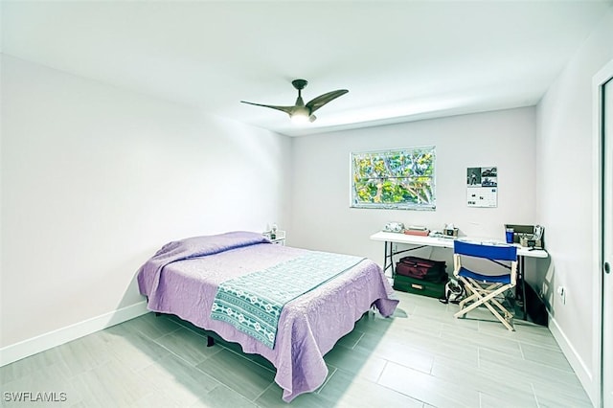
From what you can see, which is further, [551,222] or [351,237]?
[351,237]

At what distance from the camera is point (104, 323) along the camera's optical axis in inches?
112

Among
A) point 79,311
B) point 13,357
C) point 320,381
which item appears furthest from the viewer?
point 79,311

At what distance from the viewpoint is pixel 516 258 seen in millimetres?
2760

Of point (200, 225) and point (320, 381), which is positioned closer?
point (320, 381)

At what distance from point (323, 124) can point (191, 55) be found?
7.90 feet

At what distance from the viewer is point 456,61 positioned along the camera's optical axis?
2307mm

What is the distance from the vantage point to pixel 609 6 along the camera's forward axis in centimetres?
162

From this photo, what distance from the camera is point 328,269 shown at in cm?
271

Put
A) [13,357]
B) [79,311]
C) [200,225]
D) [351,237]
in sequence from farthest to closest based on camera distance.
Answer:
[351,237]
[200,225]
[79,311]
[13,357]

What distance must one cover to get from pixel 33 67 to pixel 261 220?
10.5ft

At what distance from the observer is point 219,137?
3992 mm

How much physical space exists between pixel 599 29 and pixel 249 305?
2.99 metres

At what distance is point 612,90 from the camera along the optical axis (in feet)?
5.44

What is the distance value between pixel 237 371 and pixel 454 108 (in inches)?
149

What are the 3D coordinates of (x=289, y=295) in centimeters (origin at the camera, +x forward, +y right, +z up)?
(207, -13, -68)

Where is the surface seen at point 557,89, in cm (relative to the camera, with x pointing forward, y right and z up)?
(259, 235, 107)

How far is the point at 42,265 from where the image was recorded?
7.98ft

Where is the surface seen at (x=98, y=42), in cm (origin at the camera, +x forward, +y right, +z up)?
(203, -153, 118)

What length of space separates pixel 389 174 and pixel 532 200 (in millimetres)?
1849

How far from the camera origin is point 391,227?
13.9 ft

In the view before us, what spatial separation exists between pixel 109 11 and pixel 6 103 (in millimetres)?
1392

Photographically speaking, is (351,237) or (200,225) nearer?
(200,225)
